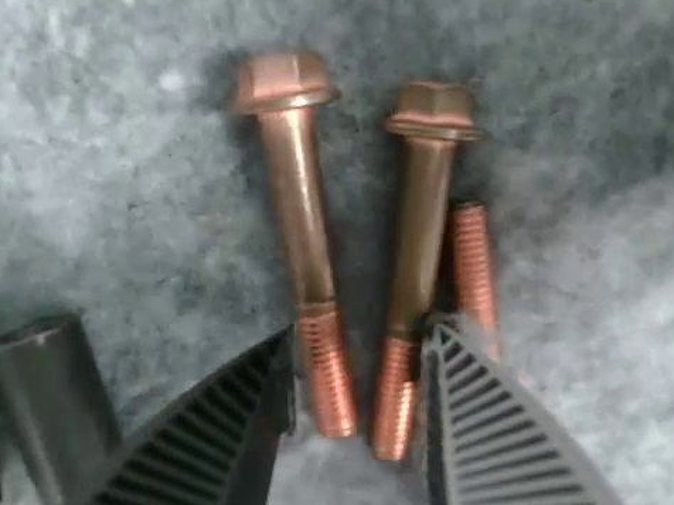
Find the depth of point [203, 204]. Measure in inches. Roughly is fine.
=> 5in
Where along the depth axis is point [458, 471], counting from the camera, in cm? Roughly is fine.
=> 8cm
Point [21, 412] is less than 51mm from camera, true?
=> nope
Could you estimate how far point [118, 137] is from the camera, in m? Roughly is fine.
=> 0.12m
